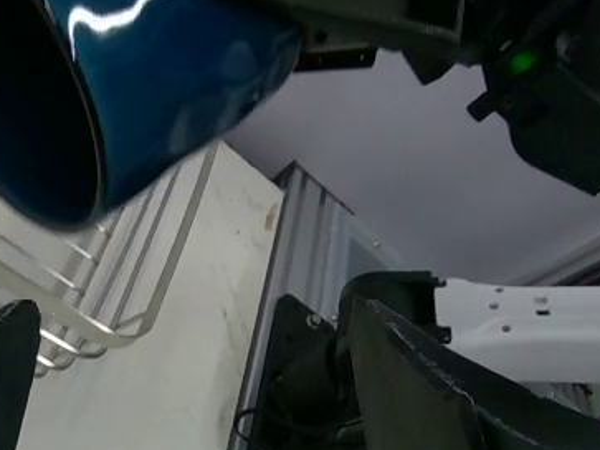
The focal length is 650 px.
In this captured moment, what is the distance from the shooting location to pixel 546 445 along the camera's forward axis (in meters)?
0.071

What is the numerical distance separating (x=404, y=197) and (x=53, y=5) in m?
0.656

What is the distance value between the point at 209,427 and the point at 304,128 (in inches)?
14.21

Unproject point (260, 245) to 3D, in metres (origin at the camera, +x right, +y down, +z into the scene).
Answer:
(-0.040, 0.020, 0.628)

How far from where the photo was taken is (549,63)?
283 millimetres

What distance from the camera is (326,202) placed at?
2.466 feet

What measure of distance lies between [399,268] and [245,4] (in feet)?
2.175

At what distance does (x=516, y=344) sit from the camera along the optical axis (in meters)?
0.416

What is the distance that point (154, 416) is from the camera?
1.419 feet

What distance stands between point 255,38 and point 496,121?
56.9cm

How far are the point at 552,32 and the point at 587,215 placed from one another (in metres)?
0.514

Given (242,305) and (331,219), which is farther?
(331,219)

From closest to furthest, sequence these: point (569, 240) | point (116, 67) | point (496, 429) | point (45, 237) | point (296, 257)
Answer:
1. point (496, 429)
2. point (116, 67)
3. point (45, 237)
4. point (296, 257)
5. point (569, 240)

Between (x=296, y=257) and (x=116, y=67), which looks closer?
(x=116, y=67)

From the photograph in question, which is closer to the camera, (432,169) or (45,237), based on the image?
(45,237)

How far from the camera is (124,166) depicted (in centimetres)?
14.5

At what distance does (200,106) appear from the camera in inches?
6.14

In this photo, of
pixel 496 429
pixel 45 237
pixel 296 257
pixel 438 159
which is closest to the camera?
pixel 496 429

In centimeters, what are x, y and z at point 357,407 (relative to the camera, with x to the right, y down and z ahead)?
(4.0, 12.9, 45.9)

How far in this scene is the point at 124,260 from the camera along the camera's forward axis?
1.603 ft

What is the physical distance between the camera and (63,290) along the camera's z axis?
429mm

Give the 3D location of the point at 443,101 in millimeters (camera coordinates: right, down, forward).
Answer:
(144, -125, 679)

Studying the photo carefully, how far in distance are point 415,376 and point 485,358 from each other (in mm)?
338
